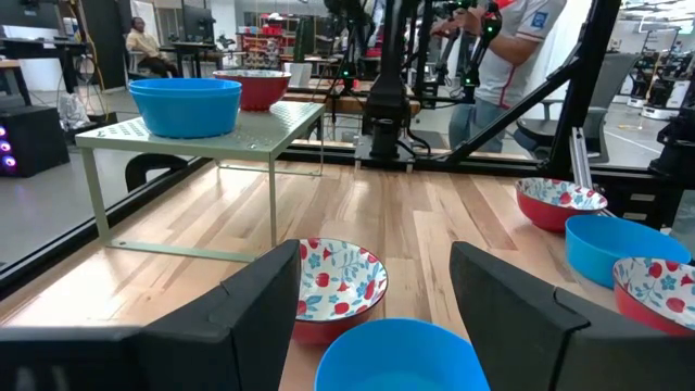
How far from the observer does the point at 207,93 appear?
361 millimetres

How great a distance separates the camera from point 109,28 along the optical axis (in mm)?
3653

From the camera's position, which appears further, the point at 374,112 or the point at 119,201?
the point at 374,112

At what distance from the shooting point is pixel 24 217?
2.153 m

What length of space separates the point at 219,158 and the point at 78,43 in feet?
14.071

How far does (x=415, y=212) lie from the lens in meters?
0.564

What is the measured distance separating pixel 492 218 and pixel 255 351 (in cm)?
53.9

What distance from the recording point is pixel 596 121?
1.102m

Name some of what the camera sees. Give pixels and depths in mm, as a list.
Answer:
- floral bowl [255,87]: 509 mm

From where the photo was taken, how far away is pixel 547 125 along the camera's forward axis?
0.811m

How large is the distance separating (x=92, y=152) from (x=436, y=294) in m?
0.401

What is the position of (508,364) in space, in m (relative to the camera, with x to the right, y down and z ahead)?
(0.035, 0.036, 0.076)

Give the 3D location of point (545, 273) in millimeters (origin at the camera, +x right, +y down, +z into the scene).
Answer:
(234, 89, 418)

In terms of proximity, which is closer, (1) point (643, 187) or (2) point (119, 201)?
(2) point (119, 201)

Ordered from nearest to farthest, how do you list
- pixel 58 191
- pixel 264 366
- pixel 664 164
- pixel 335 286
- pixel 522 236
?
pixel 264 366 < pixel 335 286 < pixel 522 236 < pixel 664 164 < pixel 58 191

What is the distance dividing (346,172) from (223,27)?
3.529m

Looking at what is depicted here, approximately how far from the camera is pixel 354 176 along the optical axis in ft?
2.323

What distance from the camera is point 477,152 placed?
78.5cm
